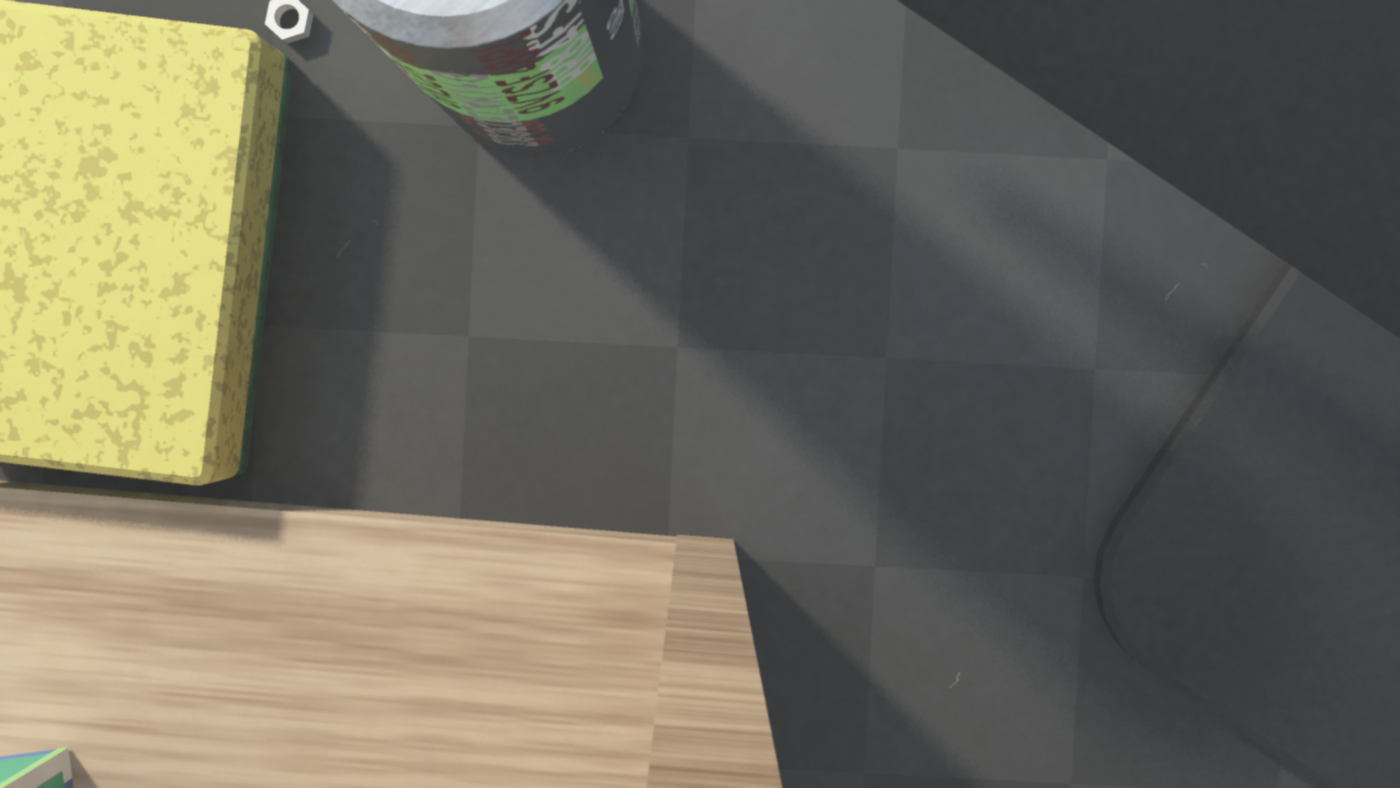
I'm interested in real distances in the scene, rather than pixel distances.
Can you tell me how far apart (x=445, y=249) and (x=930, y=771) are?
7.02 inches

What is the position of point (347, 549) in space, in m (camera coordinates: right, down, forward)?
(-0.085, 0.037, 0.353)

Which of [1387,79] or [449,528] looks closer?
[1387,79]

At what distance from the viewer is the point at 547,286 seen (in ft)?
1.201

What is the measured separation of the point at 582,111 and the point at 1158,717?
20.6 centimetres

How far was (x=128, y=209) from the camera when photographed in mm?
336

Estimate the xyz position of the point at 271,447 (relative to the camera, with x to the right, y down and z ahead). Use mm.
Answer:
(-107, 13, 367)

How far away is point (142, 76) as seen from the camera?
0.335 metres

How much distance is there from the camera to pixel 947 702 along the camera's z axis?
1.209 ft

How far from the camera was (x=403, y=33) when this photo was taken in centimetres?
23.4

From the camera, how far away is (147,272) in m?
0.336

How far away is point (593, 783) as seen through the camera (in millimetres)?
355

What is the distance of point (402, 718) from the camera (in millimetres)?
354

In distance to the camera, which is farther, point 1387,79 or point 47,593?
point 47,593

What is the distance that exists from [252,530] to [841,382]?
14.8 centimetres

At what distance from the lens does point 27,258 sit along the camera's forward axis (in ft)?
1.103

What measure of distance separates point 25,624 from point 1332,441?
12.56 inches

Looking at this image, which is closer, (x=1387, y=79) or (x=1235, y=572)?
(x=1387, y=79)

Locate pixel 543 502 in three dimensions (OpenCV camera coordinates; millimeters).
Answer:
(-39, 27, 367)

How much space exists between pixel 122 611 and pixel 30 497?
0.035 m

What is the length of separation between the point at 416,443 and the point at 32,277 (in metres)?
0.096
